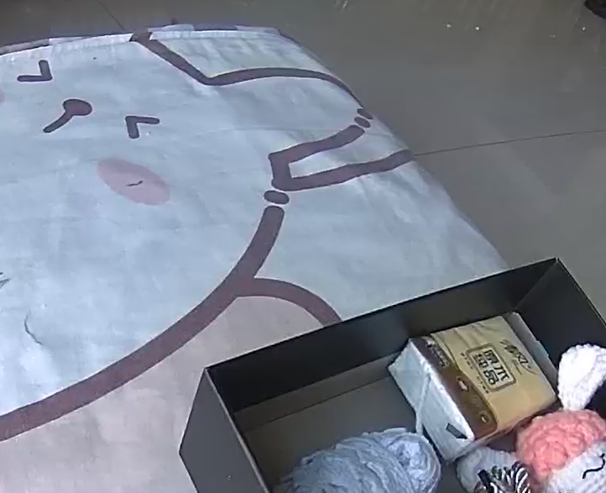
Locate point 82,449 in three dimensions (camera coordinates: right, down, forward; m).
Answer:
(-0.090, 0.081, 0.235)

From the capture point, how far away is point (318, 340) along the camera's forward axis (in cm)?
22.8

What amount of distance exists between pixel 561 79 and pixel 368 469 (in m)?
1.093

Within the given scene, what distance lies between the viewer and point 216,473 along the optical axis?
0.691 feet

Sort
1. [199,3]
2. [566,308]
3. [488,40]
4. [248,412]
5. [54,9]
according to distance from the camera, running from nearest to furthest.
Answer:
[248,412]
[566,308]
[54,9]
[199,3]
[488,40]

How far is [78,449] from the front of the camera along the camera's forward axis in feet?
0.768

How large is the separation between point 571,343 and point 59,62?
1.192ft

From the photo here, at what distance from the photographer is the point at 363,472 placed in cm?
21.8

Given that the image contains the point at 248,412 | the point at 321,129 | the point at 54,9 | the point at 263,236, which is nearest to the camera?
the point at 248,412

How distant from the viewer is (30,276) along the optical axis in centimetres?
28.5

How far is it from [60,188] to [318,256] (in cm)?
14.8

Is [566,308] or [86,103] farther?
[86,103]

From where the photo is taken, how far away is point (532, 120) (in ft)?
3.085

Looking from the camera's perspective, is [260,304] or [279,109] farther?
[279,109]

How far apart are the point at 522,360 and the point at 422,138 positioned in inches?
21.11

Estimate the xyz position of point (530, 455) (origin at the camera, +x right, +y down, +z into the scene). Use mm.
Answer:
(106, 89, 260)

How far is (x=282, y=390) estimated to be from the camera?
9.65 inches

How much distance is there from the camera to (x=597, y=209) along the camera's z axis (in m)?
0.834

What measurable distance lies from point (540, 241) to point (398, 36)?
440 mm

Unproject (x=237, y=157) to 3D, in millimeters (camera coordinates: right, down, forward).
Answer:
(-39, -56, 388)

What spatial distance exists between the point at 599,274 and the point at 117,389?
0.661 meters

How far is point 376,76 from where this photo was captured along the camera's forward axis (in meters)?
0.868

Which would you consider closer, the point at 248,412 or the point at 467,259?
the point at 248,412
